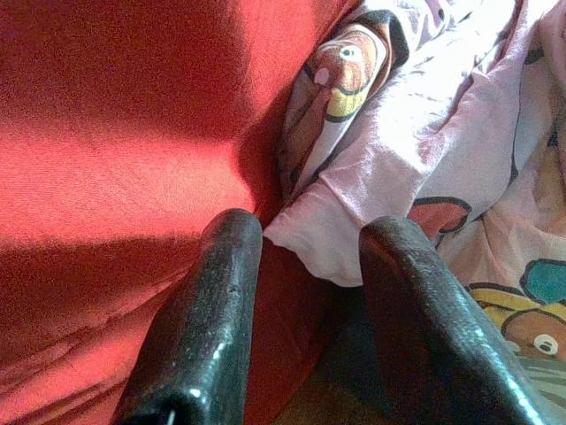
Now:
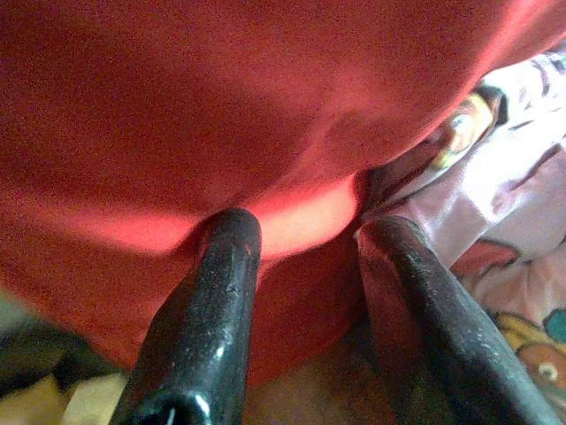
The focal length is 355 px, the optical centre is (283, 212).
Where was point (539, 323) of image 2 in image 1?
[517, 285]
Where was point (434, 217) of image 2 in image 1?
[354, 185]
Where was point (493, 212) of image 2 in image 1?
[423, 162]
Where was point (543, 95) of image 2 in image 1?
[436, 24]
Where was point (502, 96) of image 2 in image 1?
[392, 19]
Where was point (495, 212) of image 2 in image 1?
[425, 161]
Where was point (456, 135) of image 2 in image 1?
[346, 71]
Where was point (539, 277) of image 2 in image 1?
[500, 230]
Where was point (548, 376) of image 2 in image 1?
[547, 350]
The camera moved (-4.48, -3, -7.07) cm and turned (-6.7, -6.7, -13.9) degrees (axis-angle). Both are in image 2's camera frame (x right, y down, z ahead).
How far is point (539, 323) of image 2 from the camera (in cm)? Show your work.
Match in image 1: (517, 285)
Lens distortion: small
Corrected for the turn = (517, 285) rotated by (6.7, 6.7, 13.9) degrees = (552, 309)
Parallax in y = 309 - 323 = -14 px
Pixels from centre = 309 - 212 = 97 px
Depth = (focal length * move down - pixels from centre * move ahead) / parallax = (355 * (-3) - 97 * (-7.07)) / (-14) = (-1065 - (-685.79)) / (-14) = -379.21 / (-14) = 27.1 cm
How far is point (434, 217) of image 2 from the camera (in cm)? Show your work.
Match in image 1: (354, 185)
Lens distortion: small
Corrected for the turn = (354, 185) rotated by (6.7, 6.7, 13.9) degrees = (409, 165)
Parallax in y = 165 - 217 = -52 px
Pixels from centre = 165 - 212 = -47 px
Depth = (focal length * move down - pixels from centre * move ahead) / parallax = (355 * (-3) - (-47) * (-7.07)) / (-52) = (-1065 - 332.29) / (-52) = -1397.29 / (-52) = 26.9 cm
